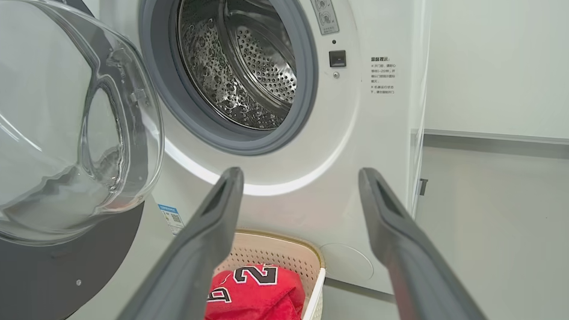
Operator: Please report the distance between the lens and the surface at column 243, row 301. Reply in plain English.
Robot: I'd say 504mm.
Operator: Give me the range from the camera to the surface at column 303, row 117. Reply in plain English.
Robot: I'd say 439mm.
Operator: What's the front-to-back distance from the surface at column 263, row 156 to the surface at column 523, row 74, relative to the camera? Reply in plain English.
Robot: It's 255mm deeper.
